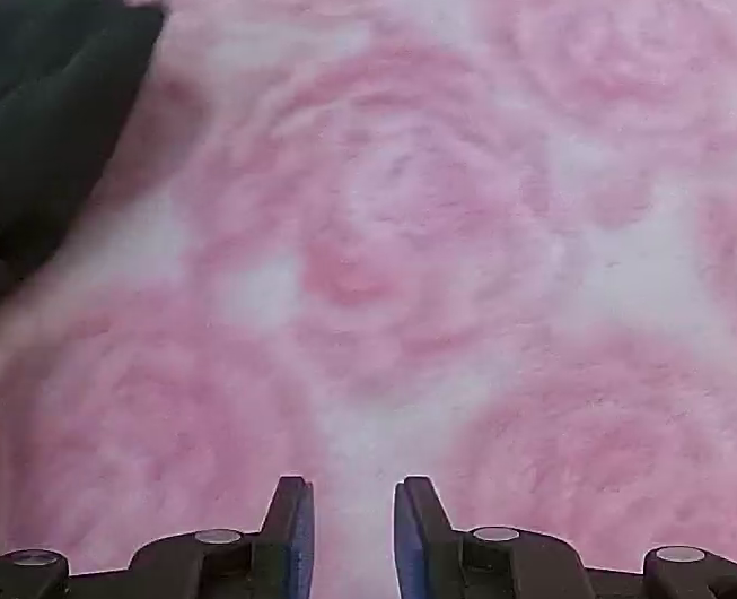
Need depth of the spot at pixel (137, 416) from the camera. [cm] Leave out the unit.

22.4

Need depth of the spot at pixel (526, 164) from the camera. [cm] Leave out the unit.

25.5

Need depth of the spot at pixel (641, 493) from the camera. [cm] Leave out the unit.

20.7

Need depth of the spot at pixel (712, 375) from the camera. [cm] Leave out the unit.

22.0

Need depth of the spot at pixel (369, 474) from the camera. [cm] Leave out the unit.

21.4

